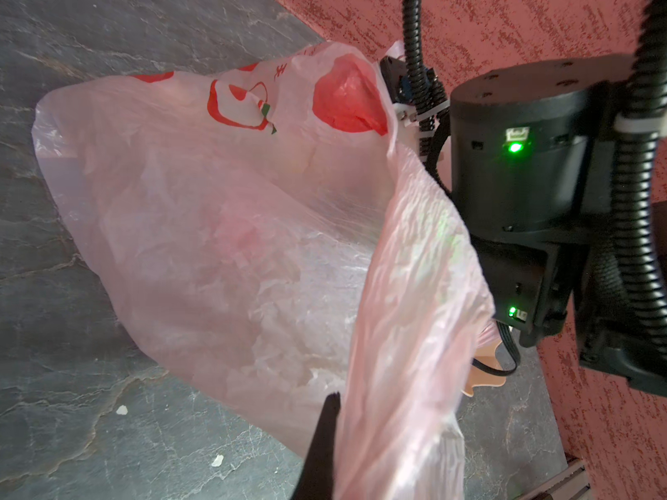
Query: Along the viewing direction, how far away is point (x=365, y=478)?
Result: 2.4 inches.
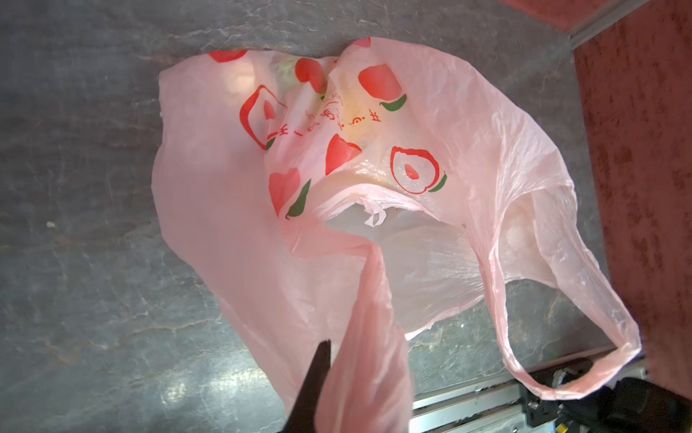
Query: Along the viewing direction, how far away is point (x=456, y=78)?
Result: 8.7 inches.
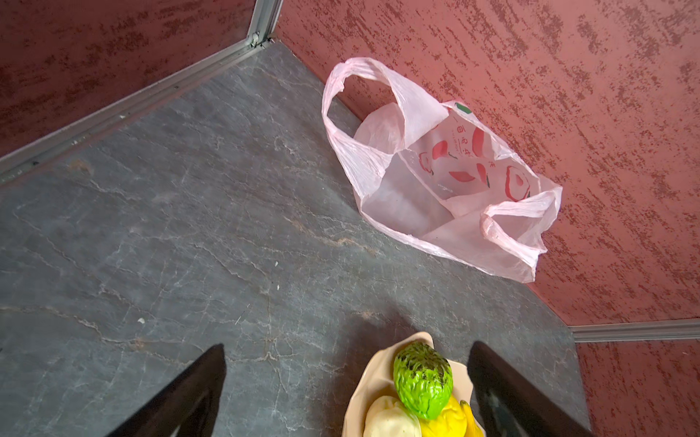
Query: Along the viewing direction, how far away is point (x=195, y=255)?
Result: 11.2 inches.
